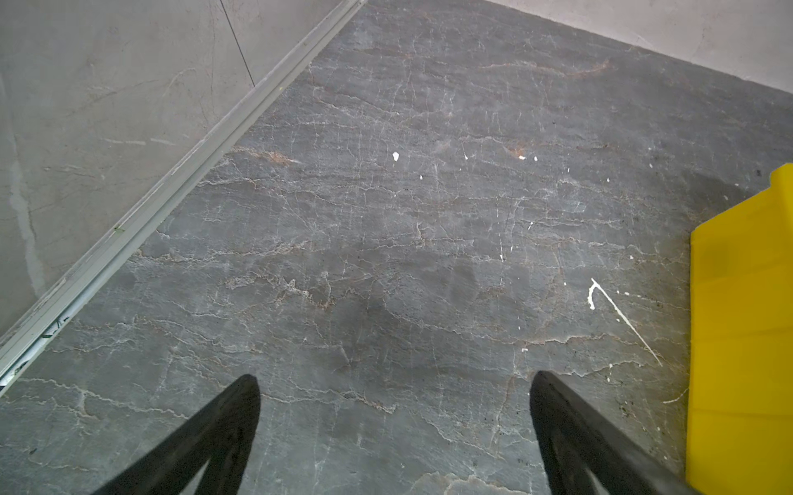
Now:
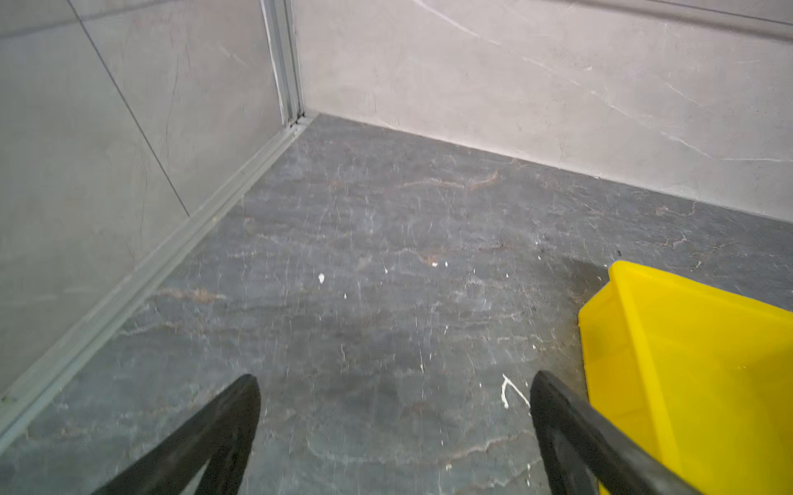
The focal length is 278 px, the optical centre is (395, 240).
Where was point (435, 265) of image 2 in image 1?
[523, 158]
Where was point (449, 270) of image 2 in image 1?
[539, 165]
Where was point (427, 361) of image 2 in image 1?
[507, 252]
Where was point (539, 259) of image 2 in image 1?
[651, 167]
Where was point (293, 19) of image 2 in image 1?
out of view
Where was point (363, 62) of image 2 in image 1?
out of view
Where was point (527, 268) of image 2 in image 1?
[634, 174]
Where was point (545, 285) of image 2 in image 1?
[654, 196]
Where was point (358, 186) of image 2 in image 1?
[437, 63]
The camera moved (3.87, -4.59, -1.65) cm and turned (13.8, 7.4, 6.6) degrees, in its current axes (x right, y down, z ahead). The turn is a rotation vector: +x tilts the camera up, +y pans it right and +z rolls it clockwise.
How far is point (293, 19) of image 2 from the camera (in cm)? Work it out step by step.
Match in image 1: out of view, so can't triangulate
Depth ≈ 46.1 cm
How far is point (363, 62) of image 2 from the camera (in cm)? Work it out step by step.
Match in image 1: out of view, so can't triangulate
Depth ≈ 47.8 cm
